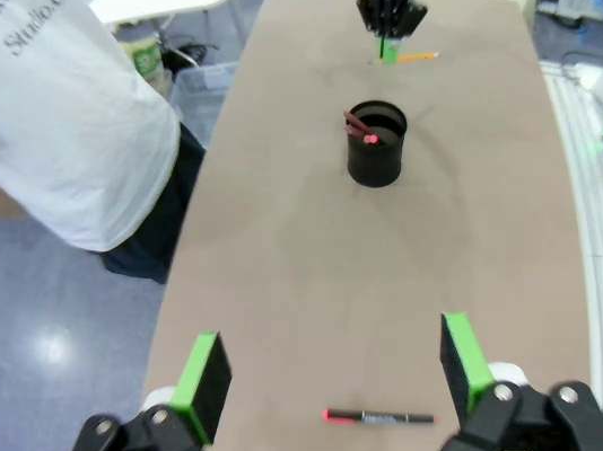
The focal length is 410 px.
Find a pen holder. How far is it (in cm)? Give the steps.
Position in the image: (374, 164)
Endpoints: (372, 187), (380, 101)
Size in pixels = √((380 − 372)² + (187 − 101)²) = 86 px
True size ≈ 12.3 cm
Depth = focal length × true size / size in pixels = 410 × 12.3 / 86 = 58.6 cm
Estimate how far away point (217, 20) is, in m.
2.36
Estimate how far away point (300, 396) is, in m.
0.47
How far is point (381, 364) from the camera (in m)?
0.48
